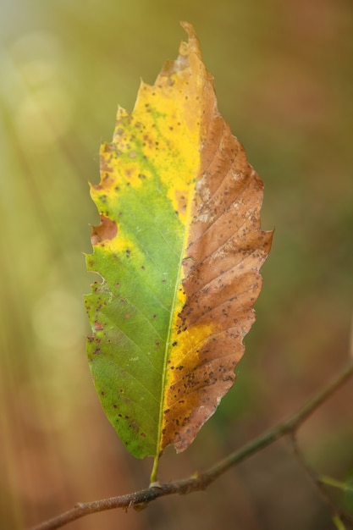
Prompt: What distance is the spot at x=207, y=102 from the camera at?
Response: 19.5cm.

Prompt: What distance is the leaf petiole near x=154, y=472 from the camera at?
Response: 20.9cm.

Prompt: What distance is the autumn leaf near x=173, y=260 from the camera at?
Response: 20.5cm.

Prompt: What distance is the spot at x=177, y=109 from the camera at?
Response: 19.8cm.

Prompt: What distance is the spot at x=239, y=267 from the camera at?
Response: 20.0cm.

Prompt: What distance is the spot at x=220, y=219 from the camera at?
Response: 20.0cm.

